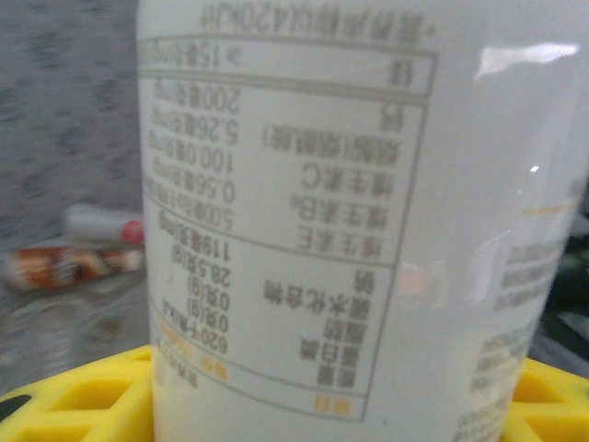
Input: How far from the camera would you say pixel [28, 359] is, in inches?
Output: 18.0
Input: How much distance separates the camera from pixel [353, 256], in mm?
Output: 44
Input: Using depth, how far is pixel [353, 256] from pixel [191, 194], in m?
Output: 0.024
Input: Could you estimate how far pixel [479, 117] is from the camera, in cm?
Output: 4.2
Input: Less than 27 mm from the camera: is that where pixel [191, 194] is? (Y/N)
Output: N
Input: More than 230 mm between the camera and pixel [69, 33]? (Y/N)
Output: Y
